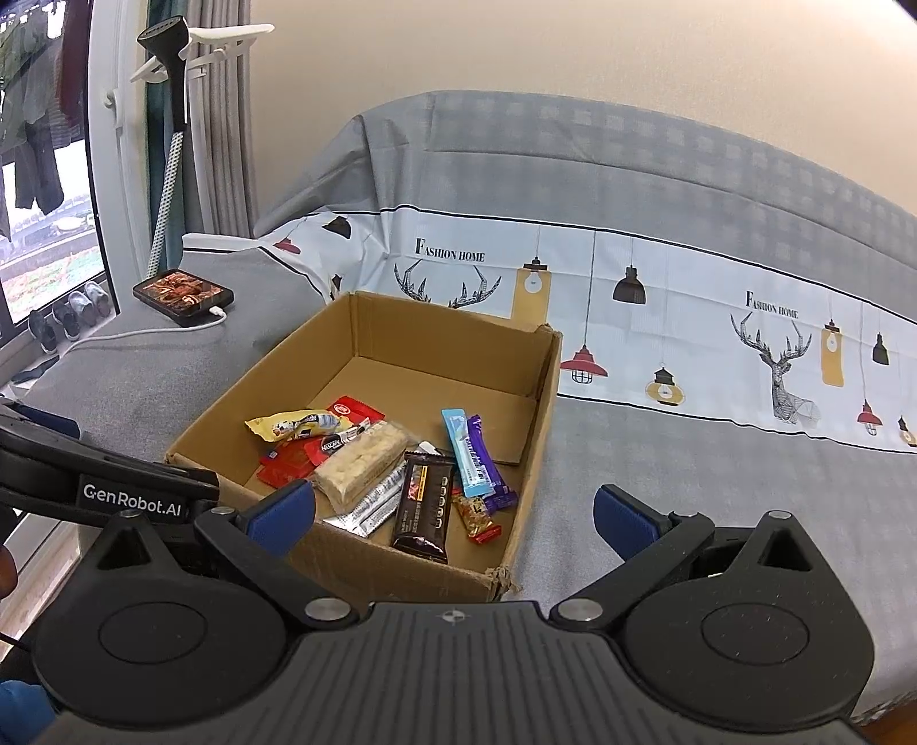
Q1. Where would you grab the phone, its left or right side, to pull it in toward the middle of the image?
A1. right

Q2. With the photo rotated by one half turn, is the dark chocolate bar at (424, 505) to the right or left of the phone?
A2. left

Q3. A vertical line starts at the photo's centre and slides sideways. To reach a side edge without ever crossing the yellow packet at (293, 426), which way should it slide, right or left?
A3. right

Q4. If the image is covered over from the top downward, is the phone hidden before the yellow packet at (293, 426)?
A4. yes

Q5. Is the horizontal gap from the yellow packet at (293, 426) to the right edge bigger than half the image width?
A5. yes

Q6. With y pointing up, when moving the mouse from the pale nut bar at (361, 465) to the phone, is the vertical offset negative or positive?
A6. positive

